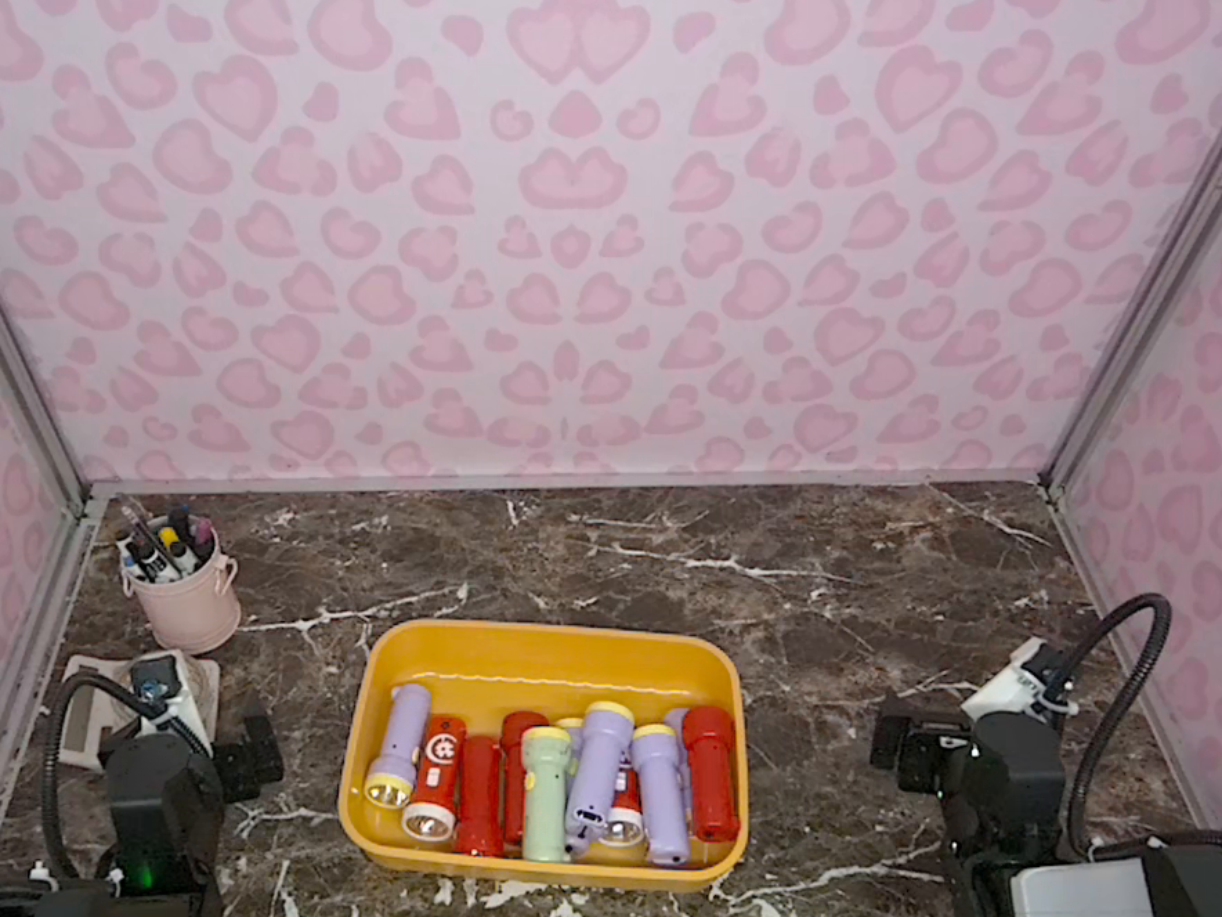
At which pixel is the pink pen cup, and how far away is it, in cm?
(192, 613), 105.5 cm
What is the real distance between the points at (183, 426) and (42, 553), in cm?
22.8
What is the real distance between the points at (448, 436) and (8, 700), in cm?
56.0
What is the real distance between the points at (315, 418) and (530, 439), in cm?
25.2
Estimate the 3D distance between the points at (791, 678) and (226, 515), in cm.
66.3
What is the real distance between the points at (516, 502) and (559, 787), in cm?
41.2
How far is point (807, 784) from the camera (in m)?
0.980
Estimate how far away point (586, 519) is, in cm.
119.7
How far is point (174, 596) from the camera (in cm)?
101.8
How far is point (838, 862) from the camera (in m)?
0.932
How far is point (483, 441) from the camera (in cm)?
122.7
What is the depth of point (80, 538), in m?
1.218
